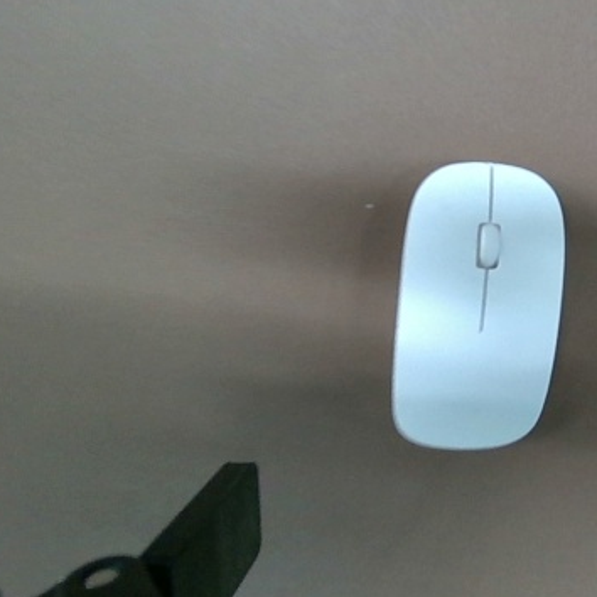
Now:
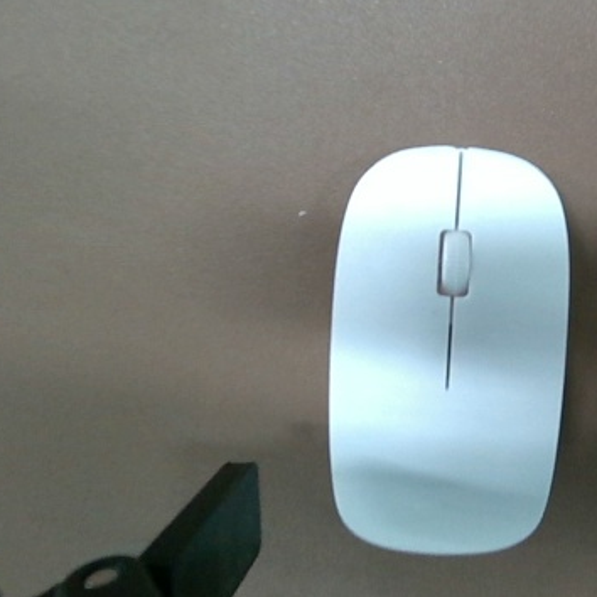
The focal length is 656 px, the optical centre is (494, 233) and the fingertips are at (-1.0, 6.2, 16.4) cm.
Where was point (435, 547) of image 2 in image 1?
[461, 444]
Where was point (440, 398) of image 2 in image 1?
[475, 339]
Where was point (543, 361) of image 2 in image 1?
[547, 314]
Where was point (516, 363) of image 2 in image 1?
[529, 315]
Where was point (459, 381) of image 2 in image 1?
[489, 328]
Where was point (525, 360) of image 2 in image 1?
[535, 312]
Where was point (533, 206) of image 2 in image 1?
[542, 208]
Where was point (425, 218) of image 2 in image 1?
[468, 213]
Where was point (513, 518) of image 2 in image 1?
[517, 422]
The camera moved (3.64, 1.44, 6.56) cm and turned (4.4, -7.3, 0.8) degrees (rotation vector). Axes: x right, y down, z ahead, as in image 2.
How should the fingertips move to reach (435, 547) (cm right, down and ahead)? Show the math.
Same point in image 1: (461, 444)
Lens distortion: small
With the camera's turn undone = (461, 444) rotated by (-4.4, 7.3, -0.8) degrees = (548, 502)
Disparity in x = 548 − 435 = 113 px
Pixels from centre = 548 − 494 = 54 px
Depth = (focal length × move right − pixels from centre × move ahead) / disparity = (656 × 3.64 − 54 × 6.56) / 113 = (2387.84 − 354.24) / 113 = 2033.6 / 113 = 18.0 cm
Right of the camera = (x − centre x) × depth / focal length = (435 − 494) × 18.0 / 656 = -1.6 cm
Down from the camera = (y − centre y) × depth / focal length = (547 − 233) × 18.0 / 656 = 8.6 cm
Offset = (right, down, depth) − fingertips = (-1.6, 8.6, 18.0) − (-1.0, 6.2, 16.4) = (-0.6, 2.4, 1.6) cm
If I closed now, would that point be between the fingertips? no
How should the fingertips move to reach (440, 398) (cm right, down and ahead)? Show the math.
Same point in image 1: (475, 339)
Lens distortion: small
With the camera's turn undone = (475, 339) rotated by (-4.4, 7.3, -0.8) degrees = (561, 392)
Disparity in x = 561 − 440 = 121 px
Pixels from centre = 561 − 494 = 67 px
Depth = (focal length × move right − pixels from centre × move ahead) / disparity = (656 × 3.64 − 67 × 6.56) / 121 = (2387.84 − 439.52) / 121 = 1948.32 / 121 = 16.1 cm
Right of the camera = (x − centre x) × depth / focal length = (440 − 494) × 16.1 / 656 = -1.3 cm
Down from the camera = (y − centre y) × depth / focal length = (398 − 233) × 16.1 / 656 = 4.0 cm
Offset = (right, down, depth) − fingertips = (-1.3, 4.0, 16.1) − (-1.0, 6.2, 16.4) = (-0.3, -2.2, -0.3) cm
If I closed now, would that point be between the fingertips? no
